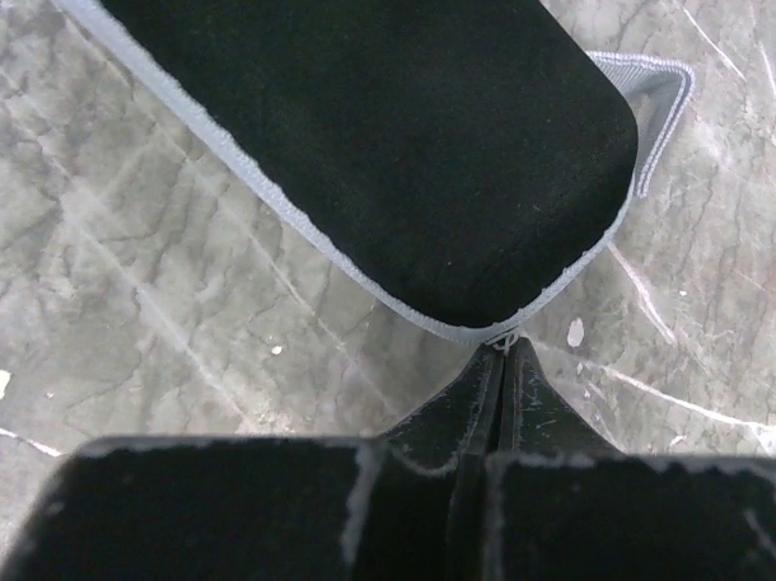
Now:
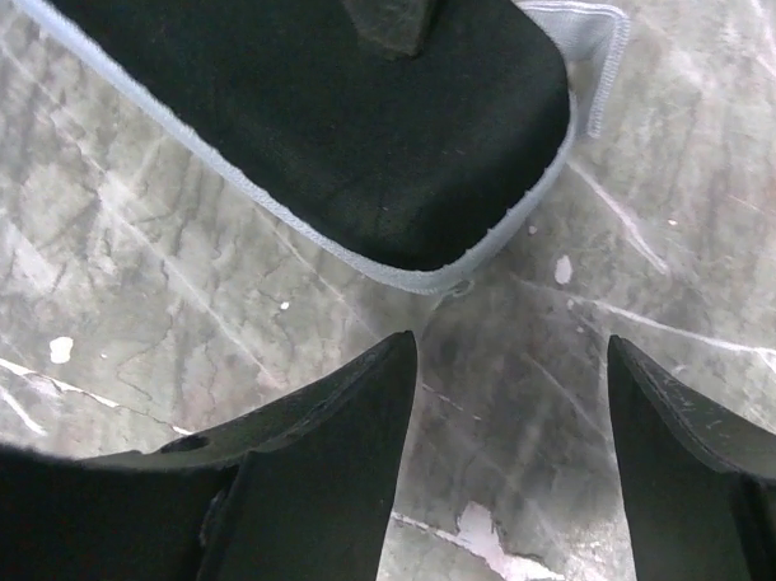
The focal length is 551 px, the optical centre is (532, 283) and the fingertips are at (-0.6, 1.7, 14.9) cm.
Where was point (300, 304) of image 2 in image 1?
[295, 349]
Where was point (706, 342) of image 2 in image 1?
[704, 414]
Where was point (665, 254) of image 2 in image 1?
[674, 324]
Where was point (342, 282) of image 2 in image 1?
[345, 329]
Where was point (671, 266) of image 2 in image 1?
[677, 336]
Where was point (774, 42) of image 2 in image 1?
out of view
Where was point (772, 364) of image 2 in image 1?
[761, 438]
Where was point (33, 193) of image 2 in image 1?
out of view
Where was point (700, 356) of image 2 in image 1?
[697, 427]
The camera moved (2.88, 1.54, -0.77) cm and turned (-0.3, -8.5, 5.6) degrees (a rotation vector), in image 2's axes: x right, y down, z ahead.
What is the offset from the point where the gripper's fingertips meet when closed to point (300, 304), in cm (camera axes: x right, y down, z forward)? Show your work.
Same point in image 1: (295, 349)
Lens distortion: small
Corrected for the turn = (295, 349) rotated by (0.3, 8.5, -5.6) degrees = (394, 361)
Disparity in x = 394 − 300 = 94 px
Pixels from centre = 394 − 532 = -138 px
Depth = (focal length × move right − pixels from centre × move ahead) / disparity = (551 × 2.88 − (-138) × (-0.77)) / 94 = (1586.88 − 106.26) / 94 = 1480.62 / 94 = 15.8 cm
Right of the camera = (x − centre x) × depth / focal length = (300 − 532) × 15.8 / 551 = -6.7 cm
Down from the camera = (y − centre y) × depth / focal length = (304 − 283) × 15.8 / 551 = 0.6 cm
Offset = (right, down, depth) − fingertips = (-6.7, 0.6, 15.8) − (-0.6, 1.7, 14.9) = (-6.1, -1.1, 0.9) cm
Would closing now pinch that exact spot? no
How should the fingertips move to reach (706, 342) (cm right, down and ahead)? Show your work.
Same point in image 1: (704, 414)
Lens distortion: small
Corrected for the turn = (704, 414) rotated by (0.3, 8.5, -5.6) degrees = (811, 396)
Disparity in x = 811 − 706 = 105 px
Pixels from centre = 811 − 532 = 279 px
Depth = (focal length × move right − pixels from centre × move ahead) / disparity = (551 × 2.88 − 279 × (-0.77)) / 105 = (1586.88 − (-214.83)) / 105 = 1801.71 / 105 = 17.2 cm
Right of the camera = (x − centre x) × depth / focal length = (706 − 532) × 17.2 / 551 = 5.4 cm
Down from the camera = (y − centre y) × depth / focal length = (342 − 283) × 17.2 / 551 = 1.8 cm
Offset = (right, down, depth) − fingertips = (5.4, 1.8, 17.2) − (-0.6, 1.7, 14.9) = (6.0, 0.1, 2.3) cm
Would closing now pinch that exact spot? no
